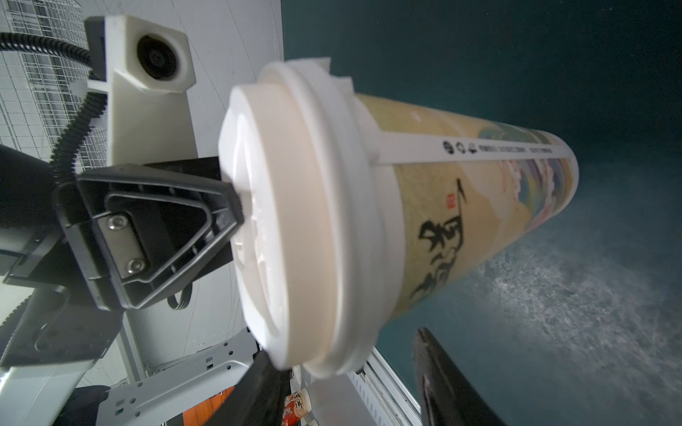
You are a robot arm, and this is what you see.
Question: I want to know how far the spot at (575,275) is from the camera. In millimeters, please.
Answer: 151 millimeters.

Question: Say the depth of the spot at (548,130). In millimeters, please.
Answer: 155 millimeters.

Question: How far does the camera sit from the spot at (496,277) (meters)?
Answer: 0.192 meters.

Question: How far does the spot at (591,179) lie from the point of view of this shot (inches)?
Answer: 5.5 inches.

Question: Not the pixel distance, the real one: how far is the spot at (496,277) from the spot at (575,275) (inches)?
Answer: 1.9 inches.

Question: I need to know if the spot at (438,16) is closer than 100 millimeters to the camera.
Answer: Nope.

